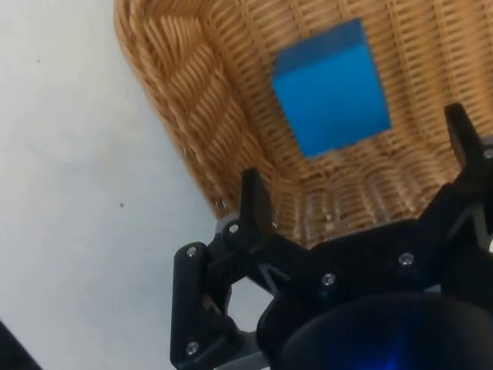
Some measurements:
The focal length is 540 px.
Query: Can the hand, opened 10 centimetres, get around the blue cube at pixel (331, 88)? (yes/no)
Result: Yes
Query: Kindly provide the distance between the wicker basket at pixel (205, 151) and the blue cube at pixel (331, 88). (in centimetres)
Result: 8.3 centimetres
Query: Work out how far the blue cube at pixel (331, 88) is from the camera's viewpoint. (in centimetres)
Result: 27.1 centimetres
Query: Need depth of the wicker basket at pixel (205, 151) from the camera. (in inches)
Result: 12.2 inches
